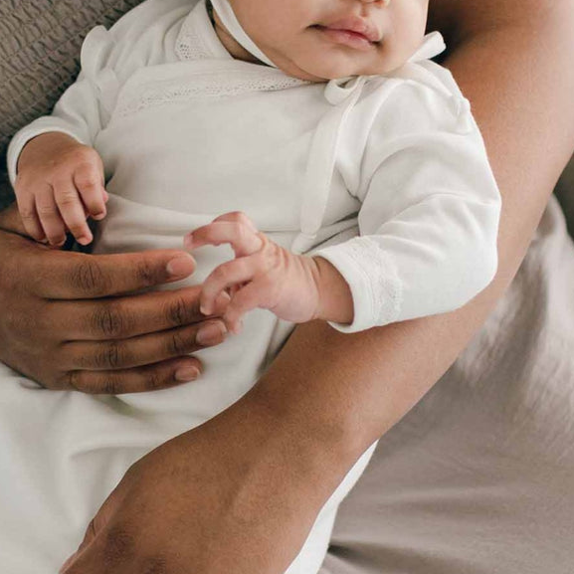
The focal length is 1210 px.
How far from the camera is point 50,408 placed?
0.88 m

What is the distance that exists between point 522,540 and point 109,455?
31cm

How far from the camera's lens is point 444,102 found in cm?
85

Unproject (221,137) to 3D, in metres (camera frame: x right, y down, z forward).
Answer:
(-0.05, -0.11, 0.86)

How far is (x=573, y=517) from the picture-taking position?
36.3 inches

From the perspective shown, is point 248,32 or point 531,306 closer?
point 248,32

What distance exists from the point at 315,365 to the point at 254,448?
7 cm

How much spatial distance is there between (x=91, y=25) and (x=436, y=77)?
0.99 feet

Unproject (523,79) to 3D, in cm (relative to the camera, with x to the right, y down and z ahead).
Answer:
(19, -17, 99)

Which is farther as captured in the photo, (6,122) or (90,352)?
(6,122)

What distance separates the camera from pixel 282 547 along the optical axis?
0.79 m

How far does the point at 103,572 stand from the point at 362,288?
25cm

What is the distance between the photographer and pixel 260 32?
85 cm

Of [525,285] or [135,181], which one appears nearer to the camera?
[135,181]

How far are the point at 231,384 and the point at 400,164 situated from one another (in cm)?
20

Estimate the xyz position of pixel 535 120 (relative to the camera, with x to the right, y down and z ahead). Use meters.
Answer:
(0.20, -0.13, 0.99)

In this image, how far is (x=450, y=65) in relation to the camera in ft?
3.32

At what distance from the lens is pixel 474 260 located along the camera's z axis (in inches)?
30.6

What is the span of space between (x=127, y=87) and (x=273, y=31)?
14 centimetres

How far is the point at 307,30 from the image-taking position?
84 centimetres

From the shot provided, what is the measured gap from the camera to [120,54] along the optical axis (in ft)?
3.12
